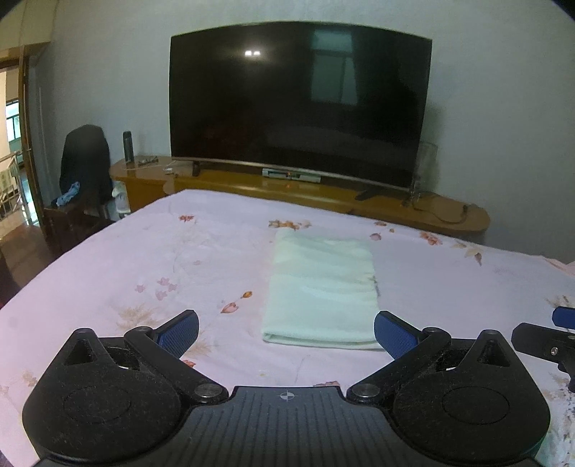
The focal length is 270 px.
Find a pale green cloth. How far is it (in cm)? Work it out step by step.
Pixel: (319, 290)
Endpoints: (268, 284), (377, 299)
Size in pixels = √((377 − 268)² + (299 − 284)²) = 110 px
Real size ≈ 17.3 cm
Distance from the camera = focal length × real size / size in pixels = 270 × 17.3 / 110 = 42.5 cm
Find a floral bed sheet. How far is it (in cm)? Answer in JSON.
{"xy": [143, 258], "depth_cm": 48.3}
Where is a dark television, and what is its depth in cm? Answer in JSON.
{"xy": [300, 104], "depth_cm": 101.4}
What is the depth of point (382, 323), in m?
0.127
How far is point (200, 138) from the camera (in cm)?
119.6
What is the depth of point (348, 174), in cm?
111.9
